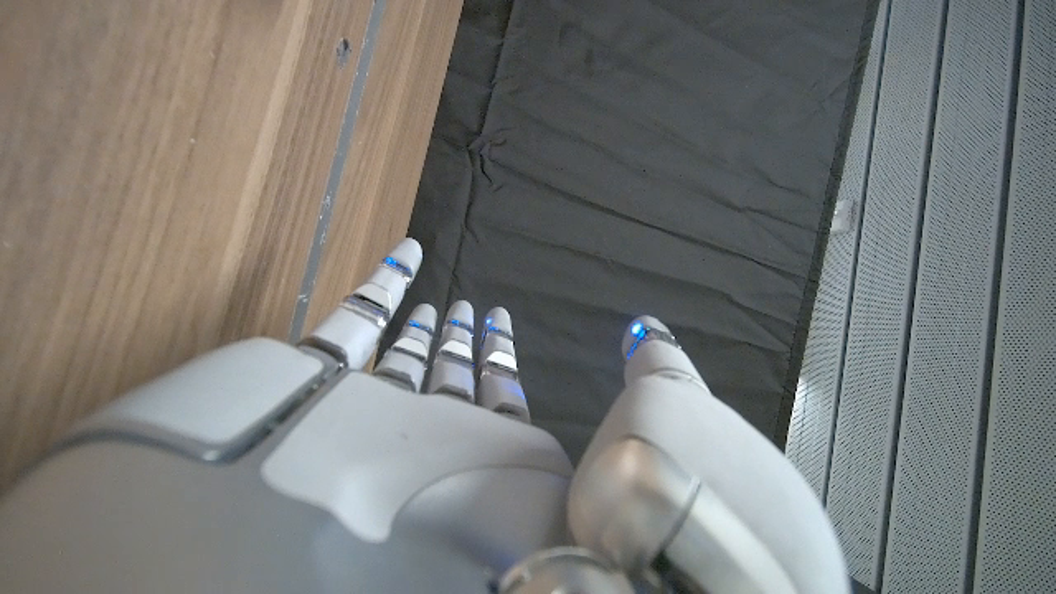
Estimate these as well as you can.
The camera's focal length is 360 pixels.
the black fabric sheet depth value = 0.692 m
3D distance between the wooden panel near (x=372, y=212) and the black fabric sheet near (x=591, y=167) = 0.471 m
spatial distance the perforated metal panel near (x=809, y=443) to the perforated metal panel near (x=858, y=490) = 0.211 m
